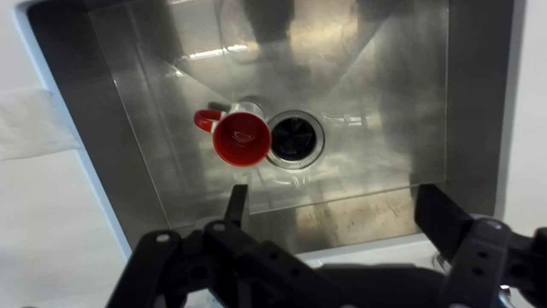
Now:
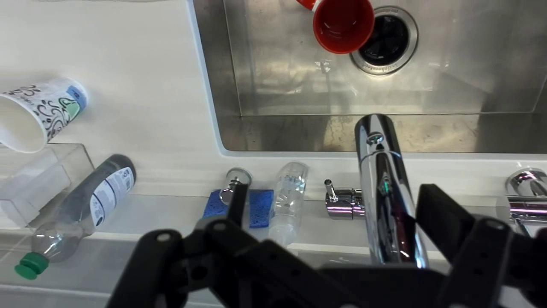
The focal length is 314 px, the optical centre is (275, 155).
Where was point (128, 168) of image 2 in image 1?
out of view
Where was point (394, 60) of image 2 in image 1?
[308, 153]
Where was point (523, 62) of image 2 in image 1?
[422, 140]
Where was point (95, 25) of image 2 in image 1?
out of view
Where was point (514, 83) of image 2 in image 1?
[420, 158]
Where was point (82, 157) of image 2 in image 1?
out of view
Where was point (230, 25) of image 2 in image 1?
[143, 145]
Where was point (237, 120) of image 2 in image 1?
hidden
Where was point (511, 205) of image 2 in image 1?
hidden
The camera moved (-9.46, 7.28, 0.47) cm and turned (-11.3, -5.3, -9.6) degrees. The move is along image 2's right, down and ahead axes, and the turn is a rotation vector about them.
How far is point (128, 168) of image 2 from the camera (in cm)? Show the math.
Same point in image 1: out of view, so can't triangulate
Depth ~ 56.7 cm
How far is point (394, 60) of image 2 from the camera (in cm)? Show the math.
Same point in image 1: (308, 153)
Lens distortion: small
Without the rotation = (308, 153) rotated by (11.3, 5.3, 9.6) degrees = (344, 98)
Parallax in x = 344 - 394 = -50 px
Pixels from centre = 344 - 275 = 69 px
Depth = (focal length * move right - pixels from centre * move ahead) / parallax = (314 * (-9.46) - 69 * 0.47) / (-50) = (-2970.44 - 32.43) / (-50) = -3002.87 / (-50) = 60.1 cm
